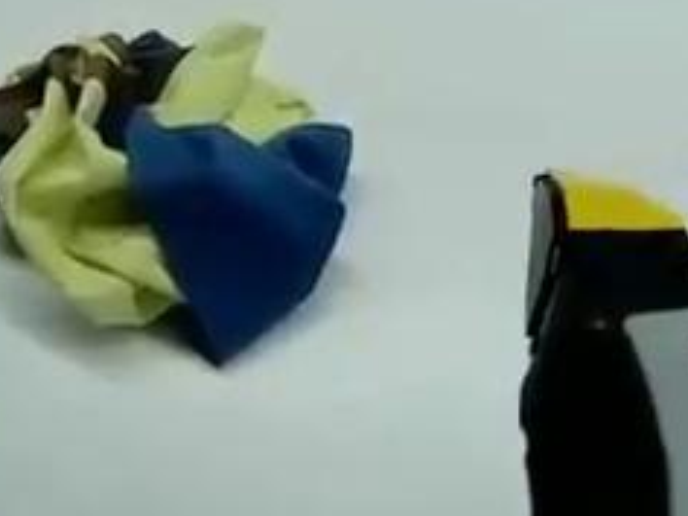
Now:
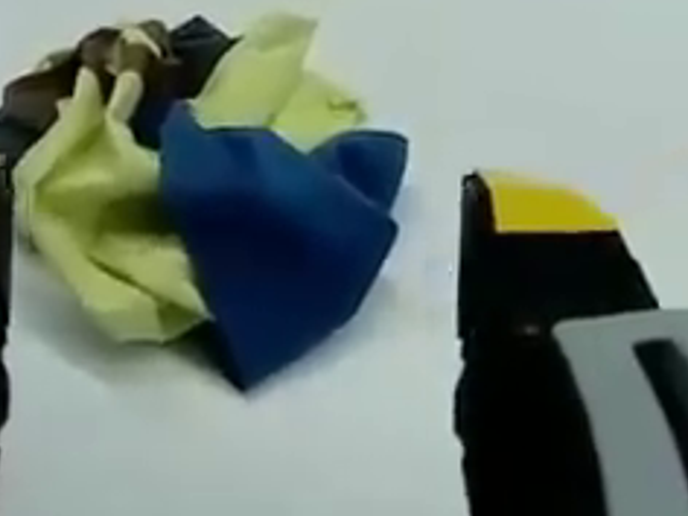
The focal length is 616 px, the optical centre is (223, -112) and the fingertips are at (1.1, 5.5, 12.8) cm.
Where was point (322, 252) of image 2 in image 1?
[278, 234]
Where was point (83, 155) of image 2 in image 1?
[56, 158]
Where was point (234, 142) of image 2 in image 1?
[195, 140]
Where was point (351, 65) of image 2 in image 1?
[296, 70]
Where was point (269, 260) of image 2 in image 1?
[232, 245]
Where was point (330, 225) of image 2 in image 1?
[286, 210]
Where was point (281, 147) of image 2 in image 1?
[237, 141]
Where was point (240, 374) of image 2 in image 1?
[214, 351]
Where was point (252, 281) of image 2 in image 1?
[218, 264]
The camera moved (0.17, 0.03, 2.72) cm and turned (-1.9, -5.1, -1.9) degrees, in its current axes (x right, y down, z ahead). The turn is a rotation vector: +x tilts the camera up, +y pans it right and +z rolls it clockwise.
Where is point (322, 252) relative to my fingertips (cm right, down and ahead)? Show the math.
Same point in image 1: (278, 234)
Lens distortion: too large to triangulate
Depth ≈ 19.4 cm
Right of the camera ≈ 3.6 cm
Down from the camera ≈ 13.2 cm
Offset = (right, down, depth) − fingertips = (3.6, 13.2, 19.4) − (1.1, 5.5, 12.8) = (2.5, 7.7, 6.6) cm
Would the fingertips close on that exact spot? no
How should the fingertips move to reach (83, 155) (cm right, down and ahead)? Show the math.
Same point in image 1: (56, 158)
Lens distortion: too large to triangulate
Depth ≈ 22.5 cm
Right of the camera ≈ -5.6 cm
Down from the camera ≈ 10.7 cm
Offset = (right, down, depth) − fingertips = (-5.6, 10.7, 22.5) − (1.1, 5.5, 12.8) = (-6.7, 5.2, 9.7) cm
Would the fingertips close on that exact spot? no
